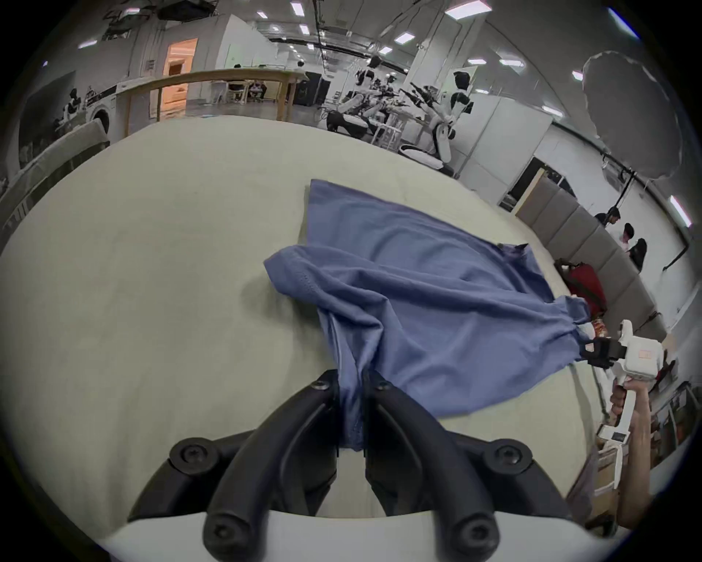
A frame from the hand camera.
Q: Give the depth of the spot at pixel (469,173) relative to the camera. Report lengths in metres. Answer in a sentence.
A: Measured from the camera, the spot at pixel (469,173) is 2.598 m away.
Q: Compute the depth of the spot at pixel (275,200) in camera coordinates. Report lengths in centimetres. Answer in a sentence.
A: The spot at pixel (275,200) lies at roughly 24.3 cm from the camera.
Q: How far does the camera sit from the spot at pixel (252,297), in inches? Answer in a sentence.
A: The z-distance from the camera to the spot at pixel (252,297) is 5.8 in.
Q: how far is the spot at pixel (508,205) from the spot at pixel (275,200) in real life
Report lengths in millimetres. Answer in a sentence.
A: The distance separating the spot at pixel (275,200) and the spot at pixel (508,205) is roughly 4270 mm.
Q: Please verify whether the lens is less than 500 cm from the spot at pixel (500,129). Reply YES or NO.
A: YES
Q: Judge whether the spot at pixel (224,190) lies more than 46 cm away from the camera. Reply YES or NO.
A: NO
